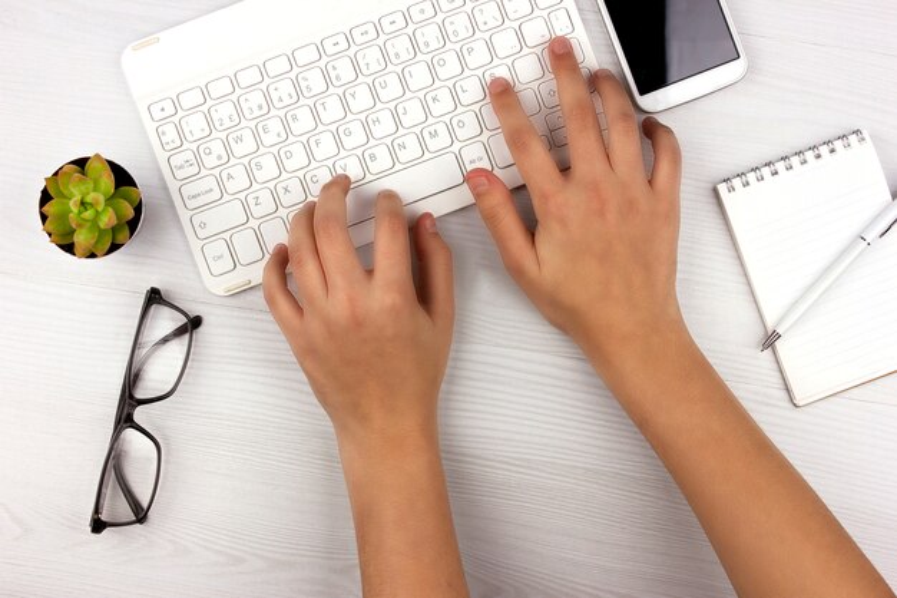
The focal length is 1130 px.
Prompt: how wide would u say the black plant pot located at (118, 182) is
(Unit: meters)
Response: roughly 0.056 m

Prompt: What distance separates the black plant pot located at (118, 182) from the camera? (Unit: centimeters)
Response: roughly 60.0 cm

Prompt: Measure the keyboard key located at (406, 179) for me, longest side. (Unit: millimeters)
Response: roughly 64 mm

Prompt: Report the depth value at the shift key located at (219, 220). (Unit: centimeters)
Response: roughly 61.7 cm

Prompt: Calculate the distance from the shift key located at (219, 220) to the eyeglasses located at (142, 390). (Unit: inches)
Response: roughly 4.1 in

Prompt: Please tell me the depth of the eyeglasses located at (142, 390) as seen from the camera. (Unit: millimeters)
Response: roughly 630 mm

